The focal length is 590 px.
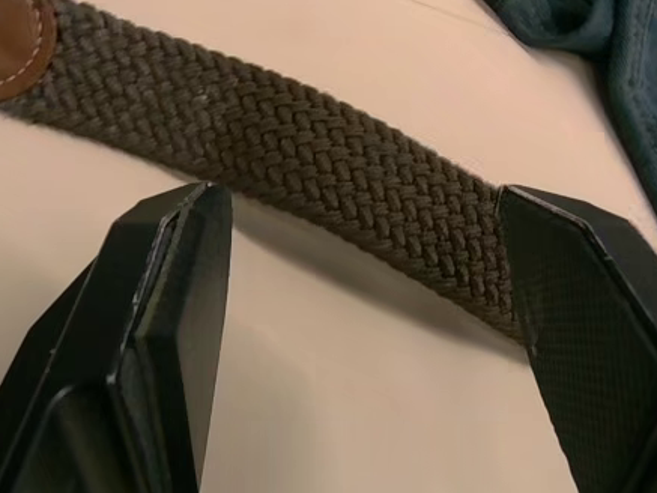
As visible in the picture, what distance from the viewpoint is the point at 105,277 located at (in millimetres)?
63

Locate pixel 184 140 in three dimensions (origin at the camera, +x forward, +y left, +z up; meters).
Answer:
(0.133, 0.033, 0.024)

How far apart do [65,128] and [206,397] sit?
0.268 ft

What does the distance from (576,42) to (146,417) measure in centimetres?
24.6

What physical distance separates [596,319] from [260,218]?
0.296ft

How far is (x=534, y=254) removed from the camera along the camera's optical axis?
85 millimetres

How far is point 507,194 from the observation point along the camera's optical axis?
9.3 centimetres

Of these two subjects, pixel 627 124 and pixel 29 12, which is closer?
pixel 29 12

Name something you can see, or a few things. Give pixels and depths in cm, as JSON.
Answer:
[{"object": "braided belt", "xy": [271, 137], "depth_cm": 13.6}]

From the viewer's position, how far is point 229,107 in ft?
0.444

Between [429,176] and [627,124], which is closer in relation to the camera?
[429,176]

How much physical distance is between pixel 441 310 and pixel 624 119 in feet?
0.473

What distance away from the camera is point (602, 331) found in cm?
6.7

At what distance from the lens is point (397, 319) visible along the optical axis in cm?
14.6

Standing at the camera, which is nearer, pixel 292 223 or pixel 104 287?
pixel 104 287

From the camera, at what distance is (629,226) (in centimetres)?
7.3

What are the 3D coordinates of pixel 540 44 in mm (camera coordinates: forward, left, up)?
(247, -90, 86)

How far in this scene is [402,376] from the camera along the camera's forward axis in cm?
13.8
